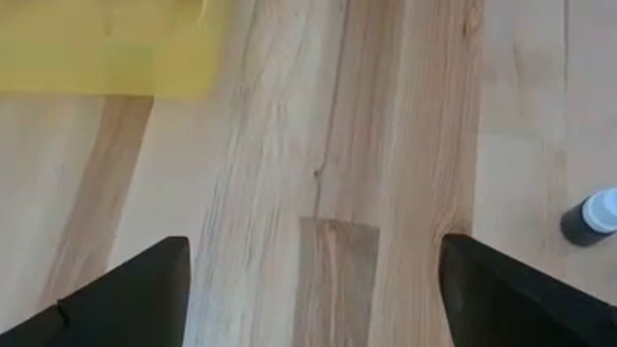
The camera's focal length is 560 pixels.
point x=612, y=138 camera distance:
29 cm.
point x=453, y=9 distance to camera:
32 cm.
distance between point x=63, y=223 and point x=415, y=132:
19 cm.
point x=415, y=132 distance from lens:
30 cm.
